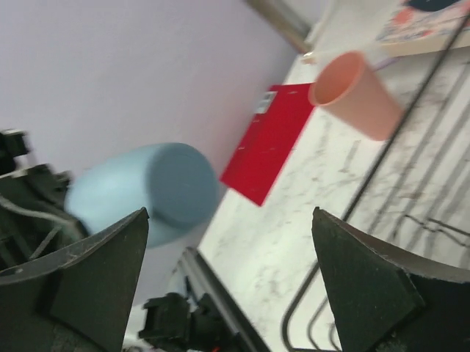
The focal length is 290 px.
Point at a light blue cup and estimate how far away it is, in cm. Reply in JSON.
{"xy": [169, 179], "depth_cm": 17.2}
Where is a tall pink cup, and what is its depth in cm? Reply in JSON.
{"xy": [358, 97], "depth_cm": 37.0}
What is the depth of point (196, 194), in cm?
18.3
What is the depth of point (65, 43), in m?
0.623
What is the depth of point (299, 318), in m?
0.428
